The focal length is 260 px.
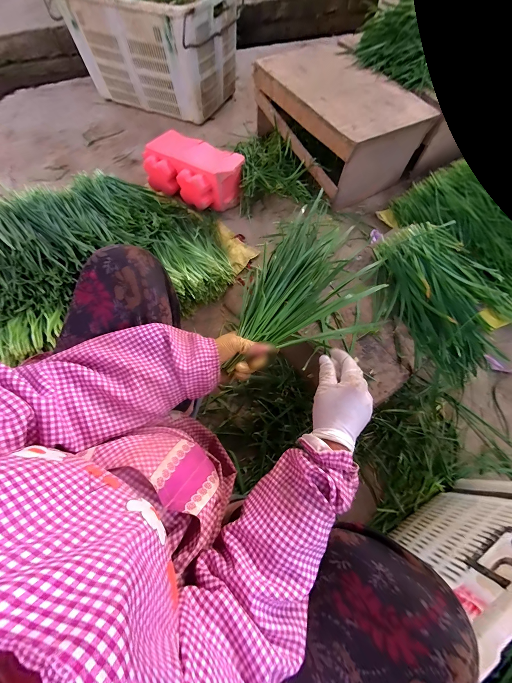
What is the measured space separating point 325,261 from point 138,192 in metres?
0.795

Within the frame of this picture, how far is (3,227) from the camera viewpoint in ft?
2.205

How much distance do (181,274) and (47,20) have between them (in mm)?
2081

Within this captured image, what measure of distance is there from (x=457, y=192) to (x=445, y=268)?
1.909ft

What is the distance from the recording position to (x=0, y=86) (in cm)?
149.6

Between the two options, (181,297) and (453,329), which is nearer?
(453,329)

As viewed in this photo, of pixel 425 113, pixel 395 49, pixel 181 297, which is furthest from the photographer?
pixel 395 49

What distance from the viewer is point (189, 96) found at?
3.789ft

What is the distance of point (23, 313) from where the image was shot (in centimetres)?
61.9

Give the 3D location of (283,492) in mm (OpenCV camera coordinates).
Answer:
(31, 170, 288)

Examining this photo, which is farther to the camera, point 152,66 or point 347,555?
point 152,66

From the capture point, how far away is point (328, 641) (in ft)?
0.824

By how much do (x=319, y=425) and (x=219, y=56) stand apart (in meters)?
1.610

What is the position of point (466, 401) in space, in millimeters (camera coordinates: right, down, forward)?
(598, 170, 727)

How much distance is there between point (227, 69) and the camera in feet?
4.005

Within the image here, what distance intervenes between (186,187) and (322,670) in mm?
1149

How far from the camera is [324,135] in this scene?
0.862 metres

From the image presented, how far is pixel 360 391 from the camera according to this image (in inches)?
12.05

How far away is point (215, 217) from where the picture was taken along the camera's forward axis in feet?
3.162

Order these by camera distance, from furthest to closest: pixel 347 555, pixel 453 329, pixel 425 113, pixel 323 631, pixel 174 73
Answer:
1. pixel 174 73
2. pixel 425 113
3. pixel 453 329
4. pixel 347 555
5. pixel 323 631

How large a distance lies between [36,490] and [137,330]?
20.5cm

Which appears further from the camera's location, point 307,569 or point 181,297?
point 181,297

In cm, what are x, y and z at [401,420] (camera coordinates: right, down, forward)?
(39.3, 21.2, 69.3)
